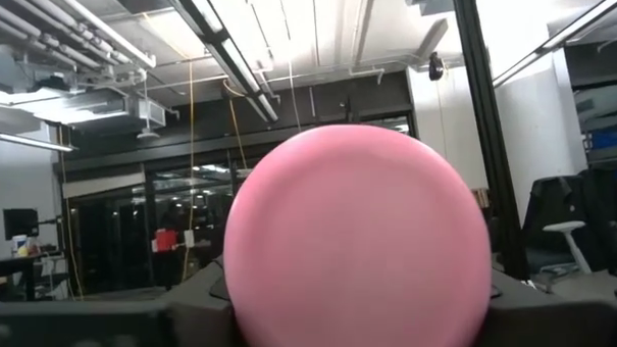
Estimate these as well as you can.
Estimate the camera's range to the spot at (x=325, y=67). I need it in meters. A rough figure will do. That's 4.00 m.
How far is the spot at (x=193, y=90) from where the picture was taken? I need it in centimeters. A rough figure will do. Roughly 427 cm from the viewpoint.
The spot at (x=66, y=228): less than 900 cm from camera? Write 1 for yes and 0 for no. 1
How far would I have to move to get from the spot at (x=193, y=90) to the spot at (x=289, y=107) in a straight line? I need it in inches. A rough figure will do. approx 50 in
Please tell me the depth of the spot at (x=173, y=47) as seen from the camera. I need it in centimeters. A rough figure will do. It's 346 cm away.
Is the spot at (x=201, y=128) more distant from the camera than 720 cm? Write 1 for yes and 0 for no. 0
